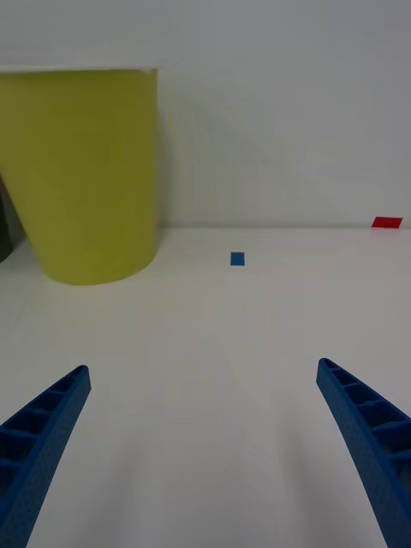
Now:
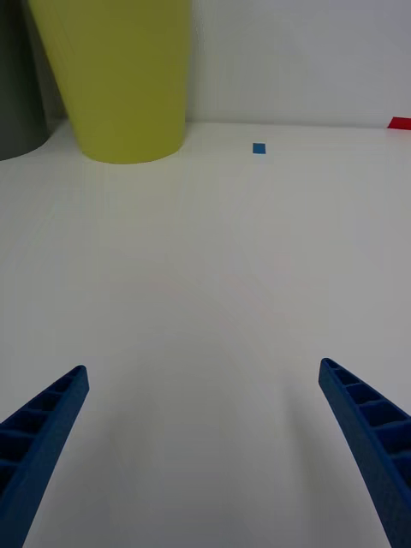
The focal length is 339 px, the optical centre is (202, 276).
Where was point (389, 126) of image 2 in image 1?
[372, 225]
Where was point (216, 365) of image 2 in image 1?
out of view
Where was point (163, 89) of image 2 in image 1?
[128, 209]
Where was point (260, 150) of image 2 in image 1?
[239, 259]
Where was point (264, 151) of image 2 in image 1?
[242, 261]
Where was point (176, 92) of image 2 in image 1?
[144, 210]
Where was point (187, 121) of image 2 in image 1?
[163, 226]
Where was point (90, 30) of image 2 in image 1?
[44, 161]
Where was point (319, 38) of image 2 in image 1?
[292, 148]
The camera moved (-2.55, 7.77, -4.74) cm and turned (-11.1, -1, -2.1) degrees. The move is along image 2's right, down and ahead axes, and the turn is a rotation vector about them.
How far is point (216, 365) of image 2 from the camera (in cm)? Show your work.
In image 1: out of view, so can't triangulate
Estimated depth ≈ 22.7 cm
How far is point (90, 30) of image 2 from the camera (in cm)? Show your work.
In image 1: (44, 161)
Lens distortion: too large to triangulate
Estimated depth ≈ 34.2 cm
